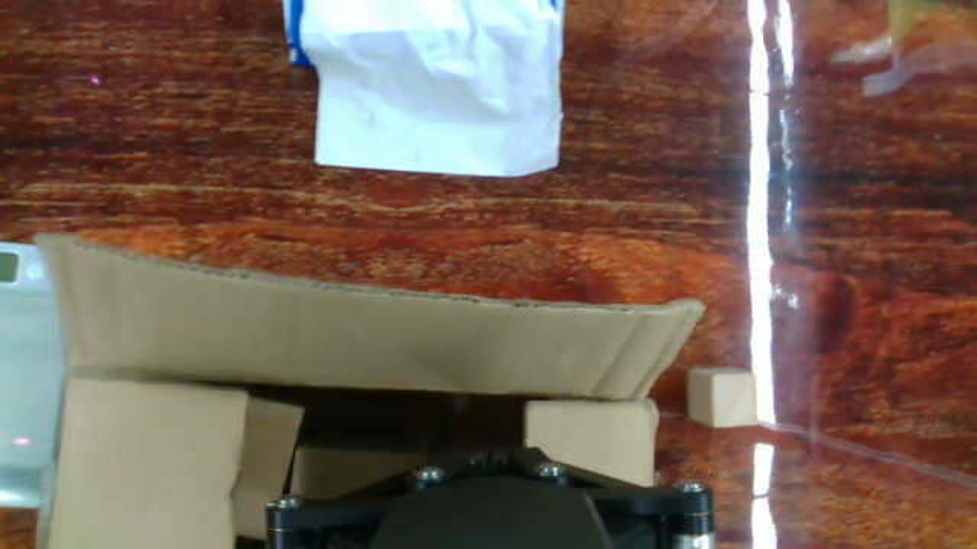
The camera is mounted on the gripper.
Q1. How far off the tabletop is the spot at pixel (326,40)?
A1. 4.3 cm

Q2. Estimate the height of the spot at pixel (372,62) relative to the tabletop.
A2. 3.3 cm

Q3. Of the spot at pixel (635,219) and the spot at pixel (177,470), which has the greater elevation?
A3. the spot at pixel (177,470)

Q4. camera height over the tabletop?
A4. 39.4 cm

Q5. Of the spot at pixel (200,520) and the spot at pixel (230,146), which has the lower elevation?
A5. the spot at pixel (230,146)

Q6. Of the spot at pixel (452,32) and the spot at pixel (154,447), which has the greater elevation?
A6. the spot at pixel (154,447)

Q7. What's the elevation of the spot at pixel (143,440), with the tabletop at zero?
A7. 14.0 cm

